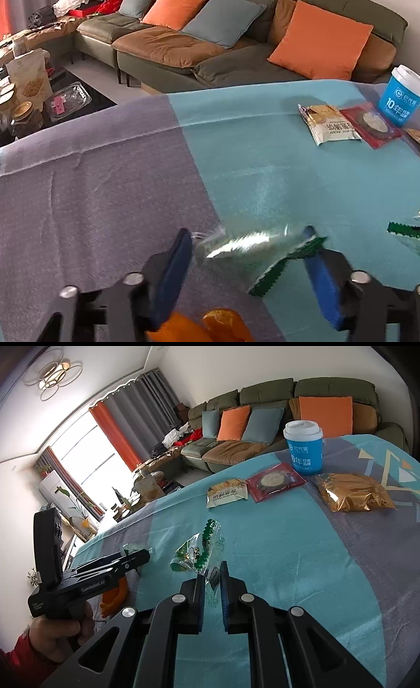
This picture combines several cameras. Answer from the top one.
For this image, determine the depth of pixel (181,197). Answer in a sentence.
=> The depth is 140 mm.
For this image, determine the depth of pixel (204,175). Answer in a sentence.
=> The depth is 152 mm.
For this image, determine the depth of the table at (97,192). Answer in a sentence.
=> The depth is 136 mm.
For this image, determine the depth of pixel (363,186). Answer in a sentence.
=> The depth is 159 mm.
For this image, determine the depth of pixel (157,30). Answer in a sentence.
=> The depth is 1282 mm.
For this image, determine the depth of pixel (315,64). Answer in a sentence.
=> The depth is 947 mm.
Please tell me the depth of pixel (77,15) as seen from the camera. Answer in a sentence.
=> Its depth is about 1642 mm.
